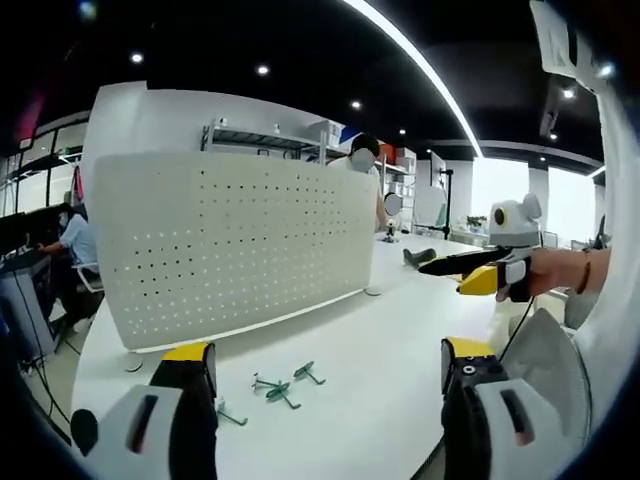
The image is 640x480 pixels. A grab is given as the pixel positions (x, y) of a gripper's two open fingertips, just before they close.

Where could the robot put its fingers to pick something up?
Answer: [[286, 369], [324, 378]]

